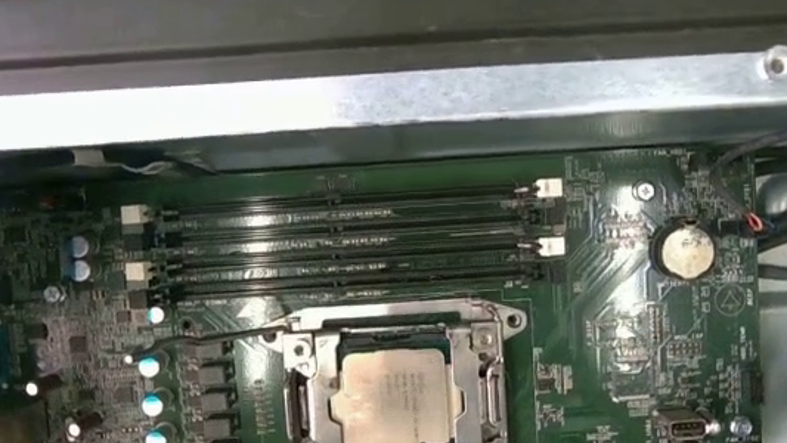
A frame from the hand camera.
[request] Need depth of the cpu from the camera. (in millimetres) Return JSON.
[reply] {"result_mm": 222}
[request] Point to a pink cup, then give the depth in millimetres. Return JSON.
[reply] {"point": null, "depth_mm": null}
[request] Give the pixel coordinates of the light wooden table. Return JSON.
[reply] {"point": null}
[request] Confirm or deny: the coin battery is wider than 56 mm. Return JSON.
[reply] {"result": false}
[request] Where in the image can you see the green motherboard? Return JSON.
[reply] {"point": [643, 372]}
